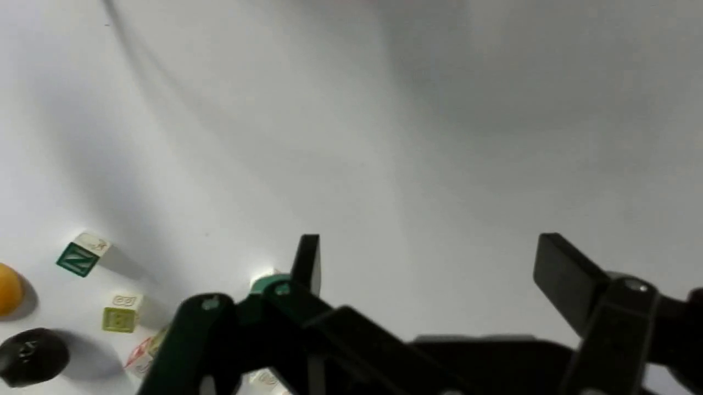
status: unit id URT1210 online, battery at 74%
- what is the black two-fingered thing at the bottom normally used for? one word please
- gripping
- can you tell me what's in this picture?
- a black robot gripper is over a white surface, with a few small lettered cubes and some rounded objects near the lower left.
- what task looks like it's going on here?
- it looks like a gripper may be getting ready to pick up small objects, but it's not clear which.
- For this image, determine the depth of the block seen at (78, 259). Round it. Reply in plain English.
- Roughly 0.39 meters.
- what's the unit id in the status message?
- it's URT1210
